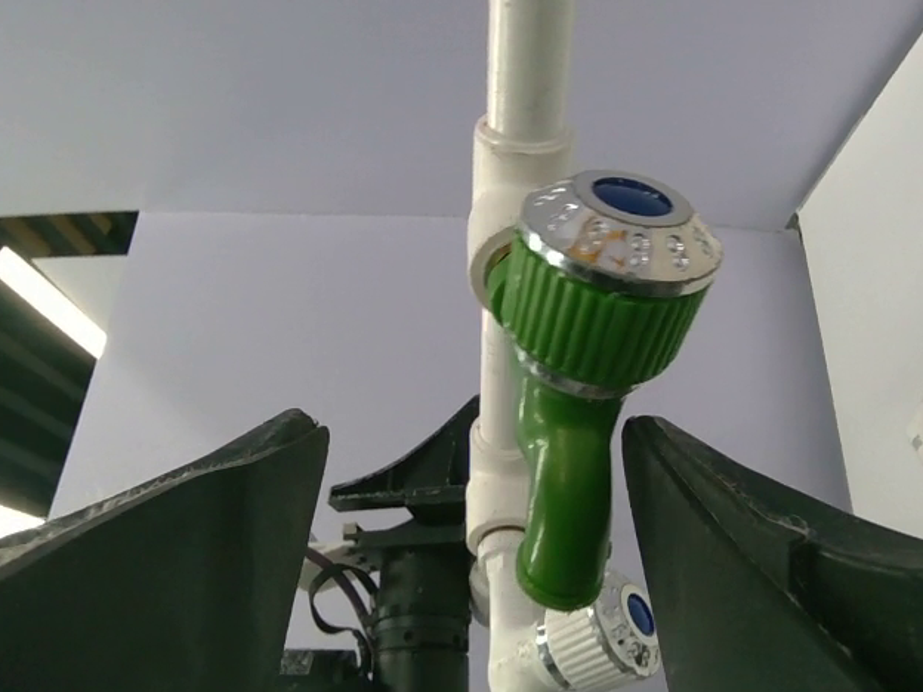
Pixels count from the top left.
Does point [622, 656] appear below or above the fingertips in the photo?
below
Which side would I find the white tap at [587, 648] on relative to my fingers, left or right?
right
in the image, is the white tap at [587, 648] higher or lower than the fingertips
lower
